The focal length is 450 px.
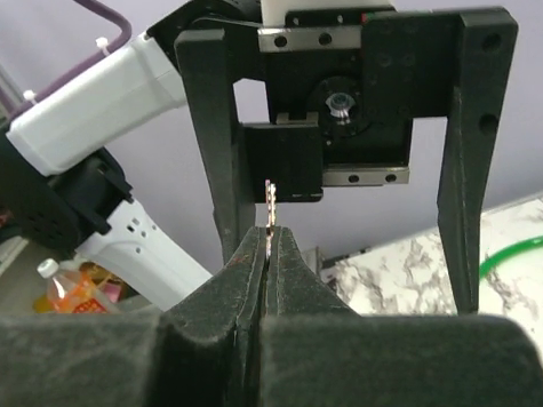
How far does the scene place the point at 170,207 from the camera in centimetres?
79.4

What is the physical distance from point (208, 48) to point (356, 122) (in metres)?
0.086

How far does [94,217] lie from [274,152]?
10.00 inches

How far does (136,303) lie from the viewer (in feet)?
3.088

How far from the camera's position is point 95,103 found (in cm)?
33.7

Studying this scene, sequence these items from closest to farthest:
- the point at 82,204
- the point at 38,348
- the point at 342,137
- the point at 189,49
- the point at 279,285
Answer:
the point at 38,348 < the point at 279,285 < the point at 189,49 < the point at 342,137 < the point at 82,204

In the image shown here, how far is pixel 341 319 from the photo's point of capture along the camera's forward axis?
3.5 centimetres

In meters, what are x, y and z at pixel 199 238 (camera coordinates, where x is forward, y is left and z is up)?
(0.827, 0.130, -0.062)

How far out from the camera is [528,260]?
58.2 centimetres

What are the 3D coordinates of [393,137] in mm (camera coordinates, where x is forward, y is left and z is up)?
(234, -65, 35)

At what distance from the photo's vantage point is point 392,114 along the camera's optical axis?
0.209 metres

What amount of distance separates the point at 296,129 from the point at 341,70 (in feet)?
0.117

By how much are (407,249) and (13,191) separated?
0.546 metres

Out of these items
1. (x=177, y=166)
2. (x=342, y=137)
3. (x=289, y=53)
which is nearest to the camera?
(x=289, y=53)

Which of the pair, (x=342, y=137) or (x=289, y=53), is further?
(x=342, y=137)

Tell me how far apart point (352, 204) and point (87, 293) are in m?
0.488

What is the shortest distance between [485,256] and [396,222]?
181 millimetres

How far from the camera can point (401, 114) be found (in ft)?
0.683

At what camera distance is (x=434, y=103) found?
20.3 centimetres

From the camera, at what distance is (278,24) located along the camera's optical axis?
0.657 feet

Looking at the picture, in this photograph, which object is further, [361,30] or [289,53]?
[289,53]

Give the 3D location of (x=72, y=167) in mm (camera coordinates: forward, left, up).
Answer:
(413, 180, 33)

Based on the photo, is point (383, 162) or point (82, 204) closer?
point (383, 162)
